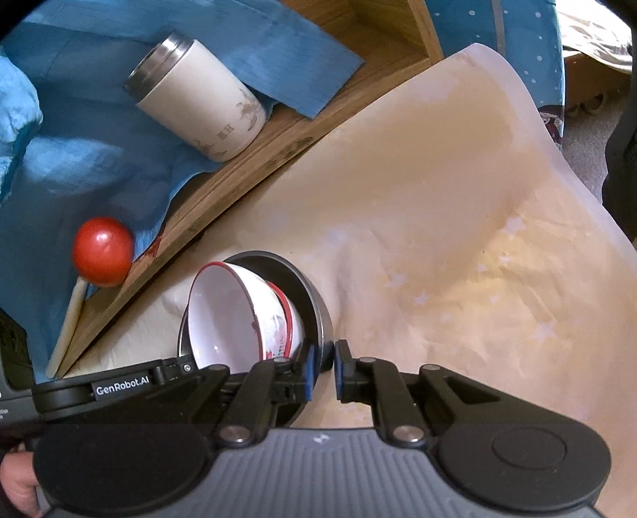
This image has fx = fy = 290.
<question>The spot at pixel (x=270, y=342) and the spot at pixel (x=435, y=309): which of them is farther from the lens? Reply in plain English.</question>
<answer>I'd go with the spot at pixel (x=435, y=309).</answer>
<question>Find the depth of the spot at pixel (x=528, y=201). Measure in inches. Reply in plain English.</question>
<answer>It's about 5.9 in away.</answer>
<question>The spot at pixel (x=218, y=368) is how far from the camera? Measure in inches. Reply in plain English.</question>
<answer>The depth is 3.5 in.</answer>
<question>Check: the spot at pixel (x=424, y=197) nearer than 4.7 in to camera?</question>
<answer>no</answer>
